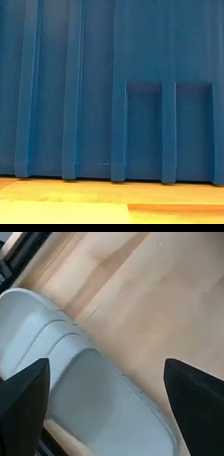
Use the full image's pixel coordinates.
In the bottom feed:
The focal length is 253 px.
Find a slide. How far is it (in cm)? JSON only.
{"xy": [76, 384], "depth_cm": 27.9}
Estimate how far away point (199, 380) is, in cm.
8.2
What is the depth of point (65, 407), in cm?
28.2
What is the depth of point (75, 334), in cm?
25.6
